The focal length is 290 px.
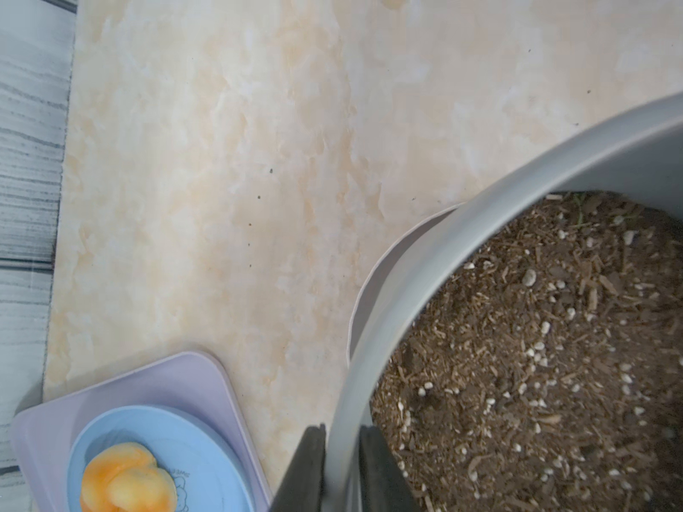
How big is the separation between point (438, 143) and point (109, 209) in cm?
28.5

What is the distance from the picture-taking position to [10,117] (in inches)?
8.95

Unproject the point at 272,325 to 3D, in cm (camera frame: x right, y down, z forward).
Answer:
(-5.8, 5.6, 24.0)

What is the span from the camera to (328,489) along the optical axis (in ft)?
0.22

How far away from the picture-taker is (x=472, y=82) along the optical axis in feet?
0.69

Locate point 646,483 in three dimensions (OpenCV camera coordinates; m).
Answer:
(0.131, 0.092, 0.124)

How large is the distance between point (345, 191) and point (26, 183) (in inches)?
10.91

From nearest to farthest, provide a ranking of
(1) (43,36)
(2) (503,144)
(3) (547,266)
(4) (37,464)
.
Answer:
(3) (547,266), (2) (503,144), (1) (43,36), (4) (37,464)

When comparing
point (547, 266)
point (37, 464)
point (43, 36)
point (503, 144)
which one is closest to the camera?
point (547, 266)

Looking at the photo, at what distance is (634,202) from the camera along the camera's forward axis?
11.8 cm

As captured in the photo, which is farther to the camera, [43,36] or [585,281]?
[43,36]

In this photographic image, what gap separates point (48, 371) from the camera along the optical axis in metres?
0.28

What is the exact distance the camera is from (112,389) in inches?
10.36

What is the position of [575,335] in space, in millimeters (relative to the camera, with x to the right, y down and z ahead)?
(104, 33, 130)

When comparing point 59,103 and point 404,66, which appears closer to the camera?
point 404,66

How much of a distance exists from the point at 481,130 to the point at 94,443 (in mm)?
421

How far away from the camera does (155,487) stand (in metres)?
0.23

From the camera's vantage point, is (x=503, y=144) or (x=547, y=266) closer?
(x=547, y=266)

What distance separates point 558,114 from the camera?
0.673ft

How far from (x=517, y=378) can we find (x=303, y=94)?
22.2 cm

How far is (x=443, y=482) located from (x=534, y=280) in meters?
0.10

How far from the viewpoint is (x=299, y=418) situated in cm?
24.2

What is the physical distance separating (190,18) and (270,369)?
0.28 m
